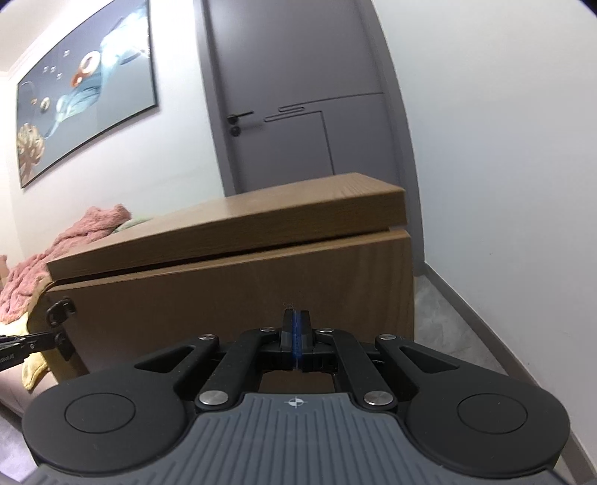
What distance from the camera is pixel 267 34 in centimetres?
112.0

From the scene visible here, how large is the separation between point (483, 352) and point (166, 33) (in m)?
2.04

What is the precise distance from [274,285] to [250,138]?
4.108 feet

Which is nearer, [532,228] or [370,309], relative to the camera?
[370,309]

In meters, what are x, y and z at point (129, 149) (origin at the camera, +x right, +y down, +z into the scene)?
(-0.924, -0.562, 1.284)

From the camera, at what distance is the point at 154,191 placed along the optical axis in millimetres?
1353

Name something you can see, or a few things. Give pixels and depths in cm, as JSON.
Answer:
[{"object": "drawer", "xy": [243, 295], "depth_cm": 21.1}, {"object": "key", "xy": [60, 310], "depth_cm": 22.2}]

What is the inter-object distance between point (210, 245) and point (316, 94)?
4.172 ft

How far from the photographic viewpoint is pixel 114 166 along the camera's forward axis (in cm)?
131.4

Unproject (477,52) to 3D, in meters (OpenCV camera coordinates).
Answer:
(0.464, -0.507, 0.462)

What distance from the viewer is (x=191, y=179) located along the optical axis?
1326 millimetres

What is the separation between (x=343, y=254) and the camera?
0.624 feet

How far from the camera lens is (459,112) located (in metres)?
0.67

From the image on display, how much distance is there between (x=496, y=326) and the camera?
2.232 feet

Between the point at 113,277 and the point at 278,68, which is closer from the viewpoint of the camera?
the point at 113,277

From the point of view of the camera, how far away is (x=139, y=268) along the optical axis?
23.0 centimetres

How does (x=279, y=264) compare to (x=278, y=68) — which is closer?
(x=279, y=264)

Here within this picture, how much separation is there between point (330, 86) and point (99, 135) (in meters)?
1.34
